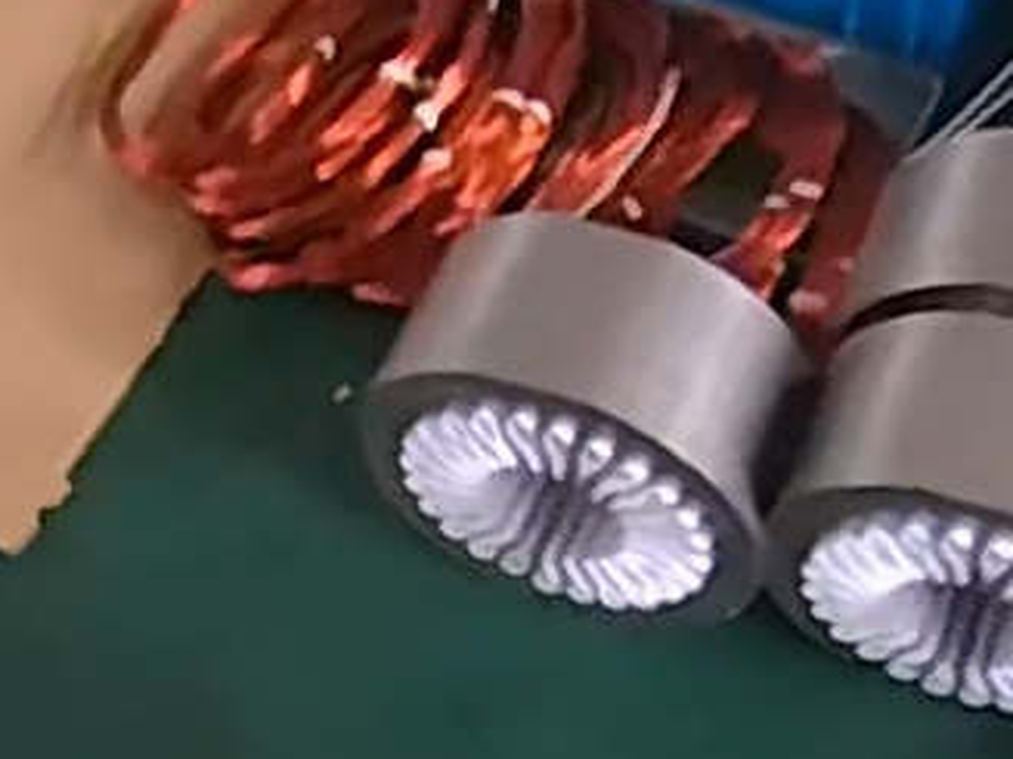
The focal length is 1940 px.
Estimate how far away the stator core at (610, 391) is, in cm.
69.7
